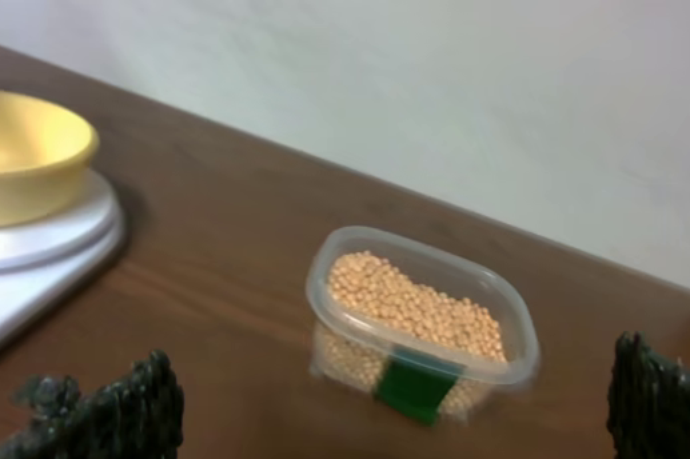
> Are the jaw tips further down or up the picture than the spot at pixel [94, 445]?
Up
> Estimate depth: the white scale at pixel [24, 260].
0.258 m
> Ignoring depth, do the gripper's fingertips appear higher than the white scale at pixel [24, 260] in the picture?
No
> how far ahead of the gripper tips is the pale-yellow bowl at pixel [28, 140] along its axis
0.241 m
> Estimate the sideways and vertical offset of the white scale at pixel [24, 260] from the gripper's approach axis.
Left by 0.217 m; down by 0.049 m
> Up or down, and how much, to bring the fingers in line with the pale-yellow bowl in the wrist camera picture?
Up by 0.006 m
